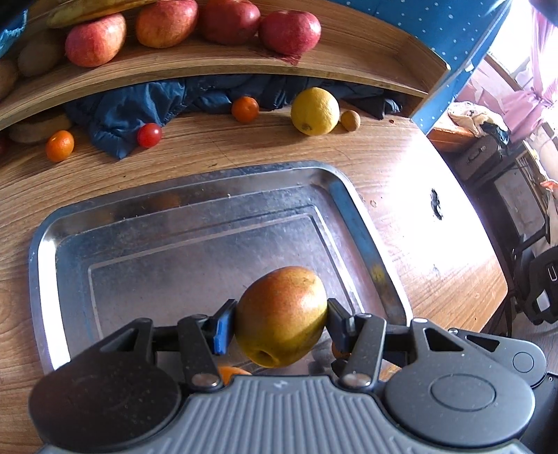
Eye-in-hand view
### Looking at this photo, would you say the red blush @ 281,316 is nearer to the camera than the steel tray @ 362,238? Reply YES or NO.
YES

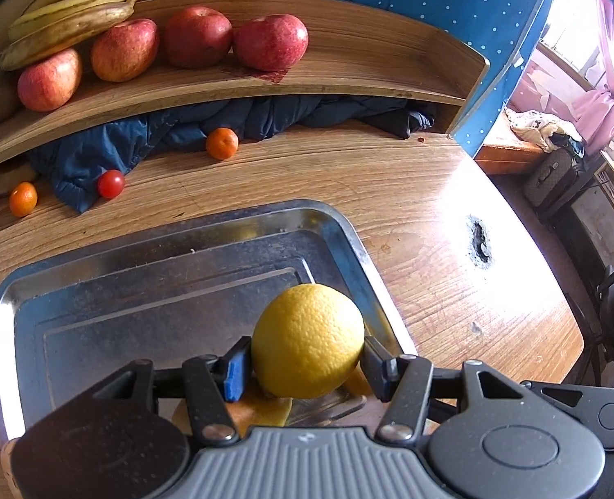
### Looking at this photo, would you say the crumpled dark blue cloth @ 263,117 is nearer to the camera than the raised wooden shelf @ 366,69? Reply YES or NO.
YES

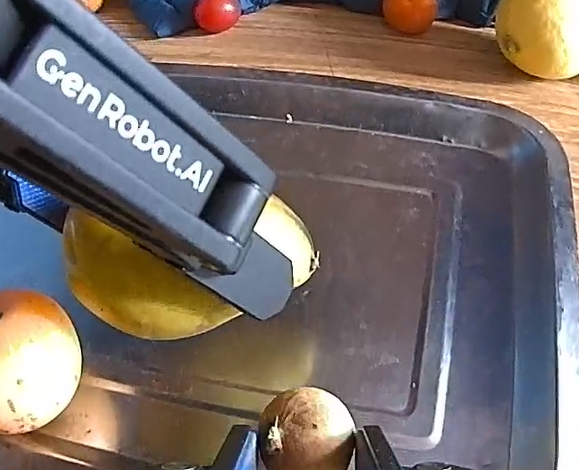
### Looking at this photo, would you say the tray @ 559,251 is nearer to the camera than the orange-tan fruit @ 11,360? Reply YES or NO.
NO

